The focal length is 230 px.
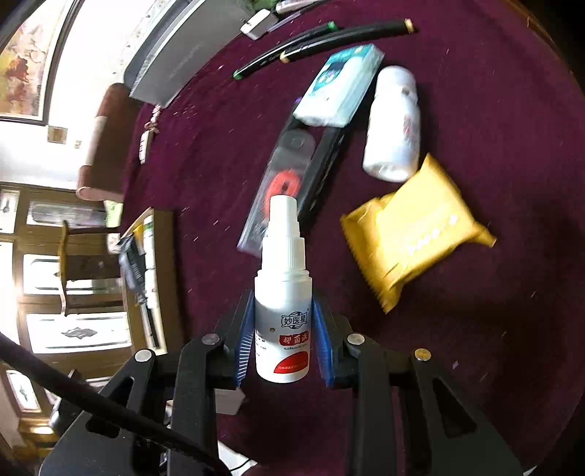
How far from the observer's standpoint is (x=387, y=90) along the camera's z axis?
0.113m

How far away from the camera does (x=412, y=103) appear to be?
10.7 centimetres

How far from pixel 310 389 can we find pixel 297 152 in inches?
7.98

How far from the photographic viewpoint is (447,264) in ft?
0.376

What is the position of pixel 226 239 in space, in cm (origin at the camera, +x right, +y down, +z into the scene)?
(-6.1, -0.2, 23.8)

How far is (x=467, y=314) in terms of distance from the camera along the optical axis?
0.102 m

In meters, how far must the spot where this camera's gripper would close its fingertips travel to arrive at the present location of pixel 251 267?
0.091

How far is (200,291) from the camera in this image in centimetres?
26.3

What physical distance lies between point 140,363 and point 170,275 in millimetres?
257

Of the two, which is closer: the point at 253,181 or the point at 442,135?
the point at 442,135

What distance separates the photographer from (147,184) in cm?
41.5

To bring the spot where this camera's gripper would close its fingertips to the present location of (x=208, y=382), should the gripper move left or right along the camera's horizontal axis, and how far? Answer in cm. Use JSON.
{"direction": "left", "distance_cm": 2.5}

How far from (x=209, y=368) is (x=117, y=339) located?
132.40 inches

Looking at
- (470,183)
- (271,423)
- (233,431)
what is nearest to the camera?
(470,183)

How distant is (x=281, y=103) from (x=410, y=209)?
0.554 feet

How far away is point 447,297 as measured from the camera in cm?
11.2

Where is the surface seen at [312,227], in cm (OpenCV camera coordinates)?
(2.4, -1.0, 17.6)

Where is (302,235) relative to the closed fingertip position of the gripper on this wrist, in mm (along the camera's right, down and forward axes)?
(15, -40, 52)

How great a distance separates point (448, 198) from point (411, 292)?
6.6 cm

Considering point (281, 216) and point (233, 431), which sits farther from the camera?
point (233, 431)

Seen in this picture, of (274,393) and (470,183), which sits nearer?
(470,183)

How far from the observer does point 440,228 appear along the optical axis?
0.327 feet

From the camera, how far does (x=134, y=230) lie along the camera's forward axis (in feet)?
1.111

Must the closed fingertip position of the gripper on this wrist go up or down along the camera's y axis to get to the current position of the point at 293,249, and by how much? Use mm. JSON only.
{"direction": "up", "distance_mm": 32}

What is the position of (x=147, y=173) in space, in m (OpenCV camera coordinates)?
(-0.302, -0.150, 0.423)

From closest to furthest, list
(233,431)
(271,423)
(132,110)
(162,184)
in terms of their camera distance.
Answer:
1. (271,423)
2. (233,431)
3. (162,184)
4. (132,110)

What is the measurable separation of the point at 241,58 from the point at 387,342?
390 mm
